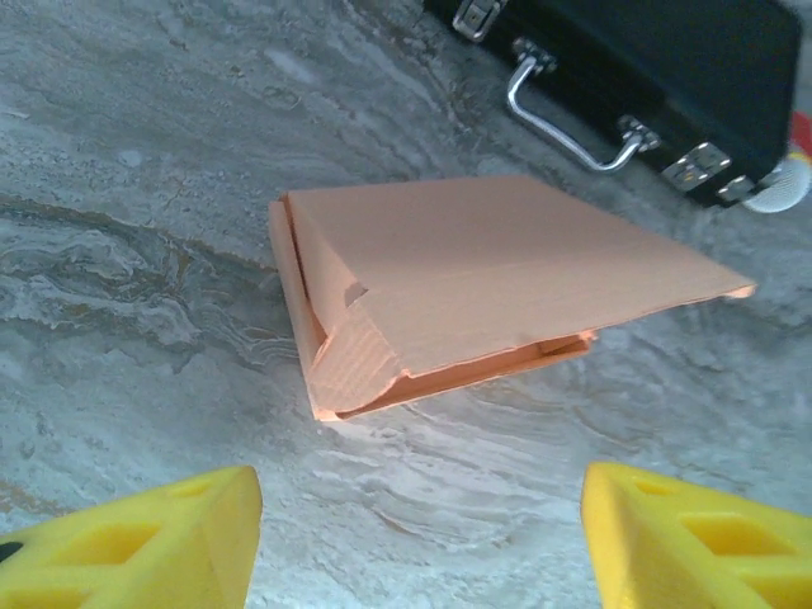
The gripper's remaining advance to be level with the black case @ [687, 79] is 12.3 inches.
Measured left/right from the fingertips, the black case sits 7.4 inches right.
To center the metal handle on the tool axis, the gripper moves 3.1 inches right and 2.9 inches up.
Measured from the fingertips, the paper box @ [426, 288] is 3.2 inches away.
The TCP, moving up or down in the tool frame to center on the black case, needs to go 2.6 inches up.
